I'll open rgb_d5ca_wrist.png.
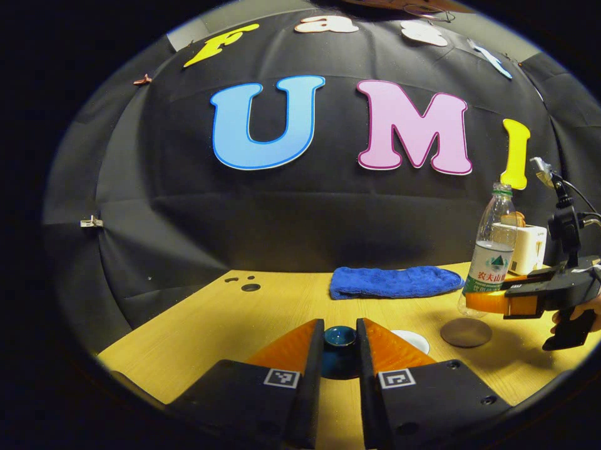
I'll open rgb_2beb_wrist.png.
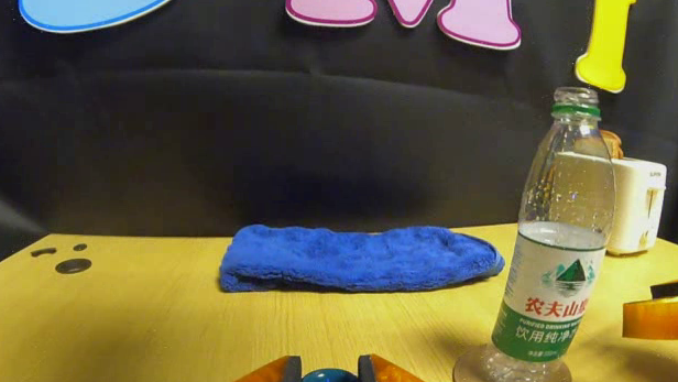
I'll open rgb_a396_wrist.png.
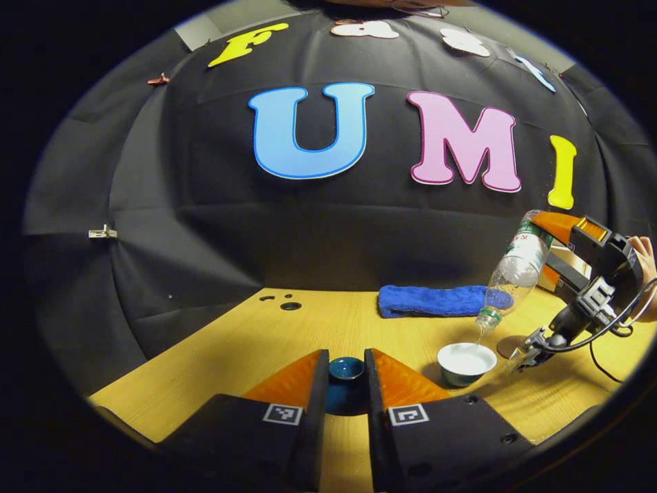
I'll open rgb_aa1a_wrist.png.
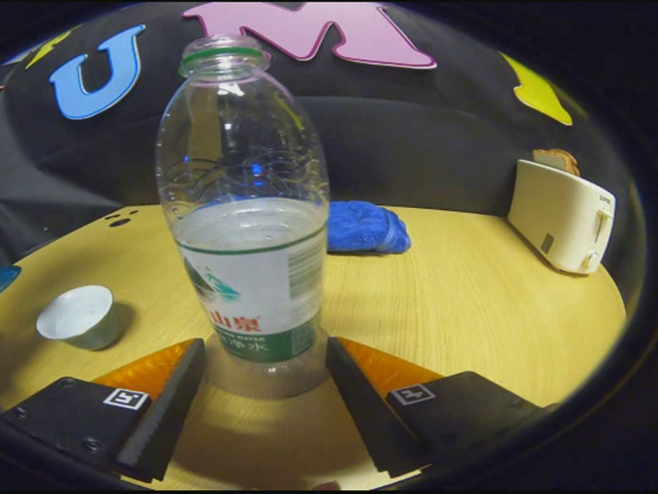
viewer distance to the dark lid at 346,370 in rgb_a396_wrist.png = 0.114m
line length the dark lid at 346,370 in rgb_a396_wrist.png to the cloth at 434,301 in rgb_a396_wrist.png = 0.454m
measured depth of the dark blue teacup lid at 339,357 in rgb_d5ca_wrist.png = 0.099m
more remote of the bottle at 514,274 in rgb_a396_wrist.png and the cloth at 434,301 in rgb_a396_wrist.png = the cloth
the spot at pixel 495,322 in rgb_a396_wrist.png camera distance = 0.200m
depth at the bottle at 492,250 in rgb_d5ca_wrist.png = 0.165m
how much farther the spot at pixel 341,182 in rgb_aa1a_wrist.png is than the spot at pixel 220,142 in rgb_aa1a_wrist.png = 0.368m
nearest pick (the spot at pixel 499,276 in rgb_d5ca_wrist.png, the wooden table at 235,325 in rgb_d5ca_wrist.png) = the spot at pixel 499,276 in rgb_d5ca_wrist.png
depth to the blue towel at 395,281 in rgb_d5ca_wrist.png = 0.467m
